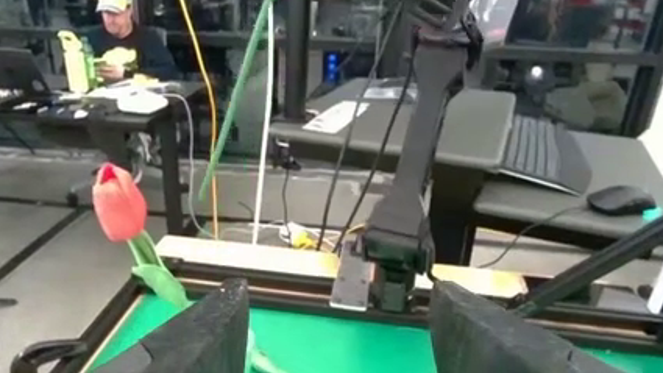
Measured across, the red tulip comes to 27 mm.
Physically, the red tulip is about 46 mm in length.
